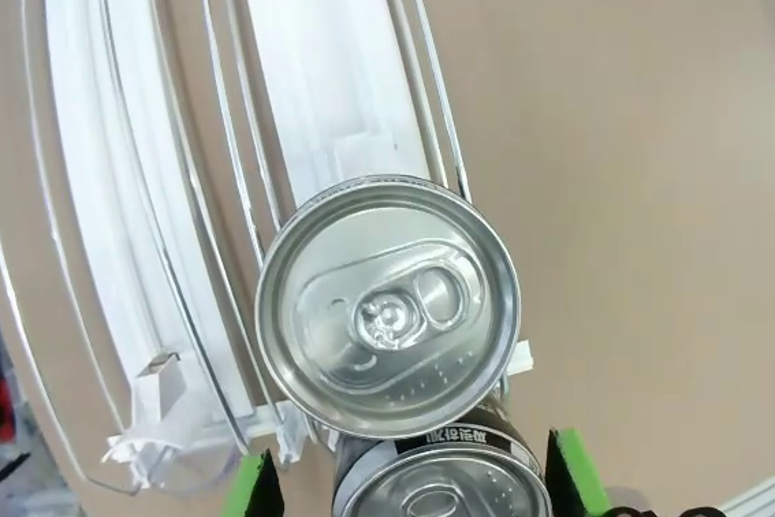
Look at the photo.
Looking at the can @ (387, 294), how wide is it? I'd put it at 5.4 centimeters.
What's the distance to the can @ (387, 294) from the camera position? It's 10.0 centimeters away.
